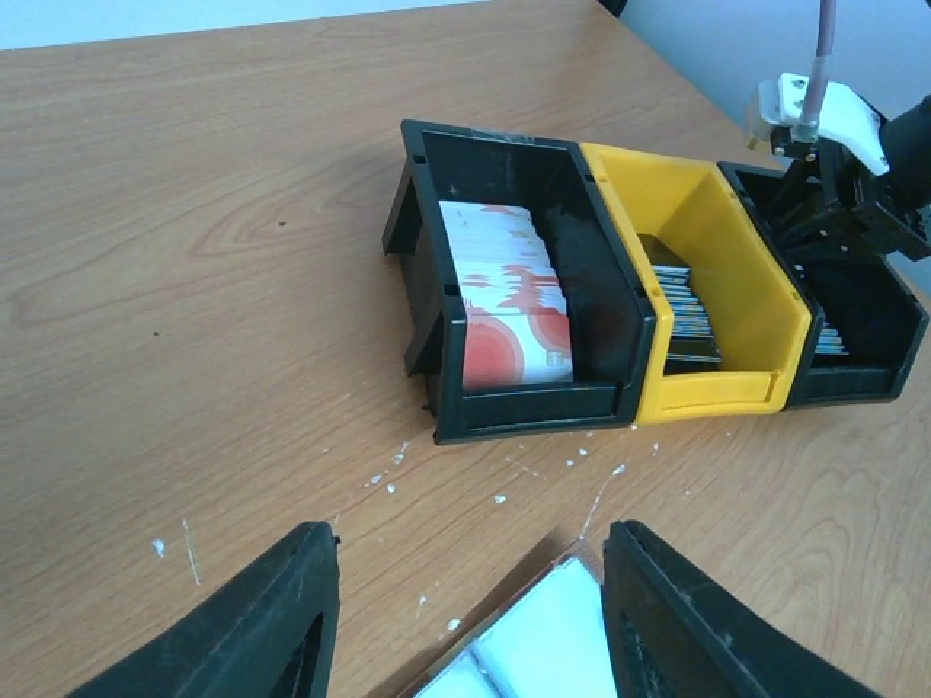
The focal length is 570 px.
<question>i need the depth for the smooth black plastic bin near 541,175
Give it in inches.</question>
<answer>Around 14.9 inches.</answer>
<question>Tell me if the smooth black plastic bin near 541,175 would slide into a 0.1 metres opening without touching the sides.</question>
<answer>Nope</answer>
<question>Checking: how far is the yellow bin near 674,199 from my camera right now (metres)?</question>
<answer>It's about 0.429 metres away.</answer>
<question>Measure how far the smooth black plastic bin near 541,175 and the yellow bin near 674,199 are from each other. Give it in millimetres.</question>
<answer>118 millimetres or so.</answer>
